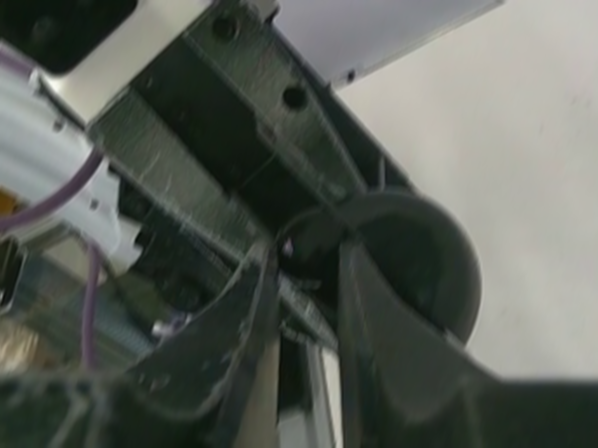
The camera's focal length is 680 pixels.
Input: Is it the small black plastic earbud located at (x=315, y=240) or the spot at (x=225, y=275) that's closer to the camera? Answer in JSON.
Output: {"answer": "small black plastic earbud located at (x=315, y=240)"}
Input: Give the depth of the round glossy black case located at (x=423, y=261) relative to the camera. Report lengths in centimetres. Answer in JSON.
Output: {"answer_cm": 14.9}
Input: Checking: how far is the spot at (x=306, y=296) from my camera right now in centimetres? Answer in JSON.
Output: {"answer_cm": 17.0}
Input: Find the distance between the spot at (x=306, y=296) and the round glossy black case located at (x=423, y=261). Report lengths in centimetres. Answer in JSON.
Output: {"answer_cm": 3.5}
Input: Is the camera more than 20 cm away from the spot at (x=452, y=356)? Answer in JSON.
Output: {"answer": false}
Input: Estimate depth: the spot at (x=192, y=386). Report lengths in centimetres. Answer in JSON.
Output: {"answer_cm": 7.5}
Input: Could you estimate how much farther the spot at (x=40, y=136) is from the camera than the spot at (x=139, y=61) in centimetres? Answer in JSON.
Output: {"answer_cm": 14.7}
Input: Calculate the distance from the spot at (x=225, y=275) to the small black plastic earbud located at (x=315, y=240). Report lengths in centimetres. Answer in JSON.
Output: {"answer_cm": 31.3}
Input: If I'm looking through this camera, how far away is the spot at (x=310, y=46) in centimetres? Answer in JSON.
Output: {"answer_cm": 76.4}
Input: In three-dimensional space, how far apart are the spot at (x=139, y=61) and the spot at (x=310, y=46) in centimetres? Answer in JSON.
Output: {"answer_cm": 56.0}
